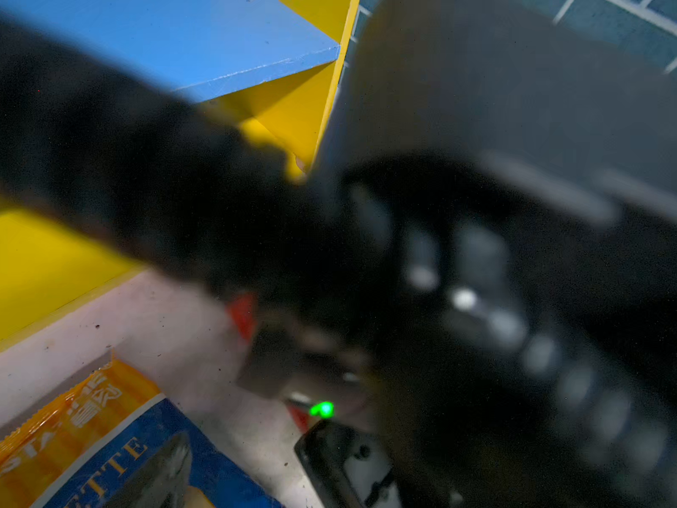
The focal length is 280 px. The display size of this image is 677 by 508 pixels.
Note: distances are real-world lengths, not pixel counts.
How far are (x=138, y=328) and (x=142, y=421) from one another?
9.2 centimetres

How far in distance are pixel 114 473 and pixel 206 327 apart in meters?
0.119

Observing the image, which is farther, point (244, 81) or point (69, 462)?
point (244, 81)

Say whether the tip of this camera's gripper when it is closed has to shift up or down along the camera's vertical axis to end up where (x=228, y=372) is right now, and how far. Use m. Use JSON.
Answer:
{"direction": "down", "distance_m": 0.035}

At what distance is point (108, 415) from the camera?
0.494 ft

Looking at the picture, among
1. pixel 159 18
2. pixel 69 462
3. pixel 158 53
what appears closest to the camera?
pixel 69 462

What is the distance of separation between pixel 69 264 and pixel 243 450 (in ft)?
0.691

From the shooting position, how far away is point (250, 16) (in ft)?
0.854

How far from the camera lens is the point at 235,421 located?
8.20 inches

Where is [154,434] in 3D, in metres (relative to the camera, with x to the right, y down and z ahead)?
(-0.111, 0.101, 0.154)

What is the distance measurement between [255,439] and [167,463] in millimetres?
160

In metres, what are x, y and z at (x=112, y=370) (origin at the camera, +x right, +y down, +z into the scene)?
(-0.155, 0.074, 0.174)

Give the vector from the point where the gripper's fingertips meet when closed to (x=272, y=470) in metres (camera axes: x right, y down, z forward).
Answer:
(-0.039, 0.093, 0.110)

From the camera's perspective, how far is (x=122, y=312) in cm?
22.5

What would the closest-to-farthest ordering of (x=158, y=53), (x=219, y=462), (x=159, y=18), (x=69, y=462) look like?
(x=69, y=462), (x=219, y=462), (x=158, y=53), (x=159, y=18)

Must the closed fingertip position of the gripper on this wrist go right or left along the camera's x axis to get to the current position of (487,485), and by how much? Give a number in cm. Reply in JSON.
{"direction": "right", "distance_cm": 3.5}

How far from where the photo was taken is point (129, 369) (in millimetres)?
181

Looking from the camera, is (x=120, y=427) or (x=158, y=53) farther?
(x=158, y=53)

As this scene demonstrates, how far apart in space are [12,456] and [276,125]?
372 mm

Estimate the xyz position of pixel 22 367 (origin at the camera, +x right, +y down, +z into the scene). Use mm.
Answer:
(-238, 78, 183)

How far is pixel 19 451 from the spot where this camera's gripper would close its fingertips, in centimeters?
18.3

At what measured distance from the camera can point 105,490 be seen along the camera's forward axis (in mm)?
125

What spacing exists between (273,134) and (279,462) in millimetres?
355

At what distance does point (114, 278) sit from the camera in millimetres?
231

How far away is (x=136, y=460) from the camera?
5.48 inches

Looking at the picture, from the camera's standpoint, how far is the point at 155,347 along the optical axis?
0.219m
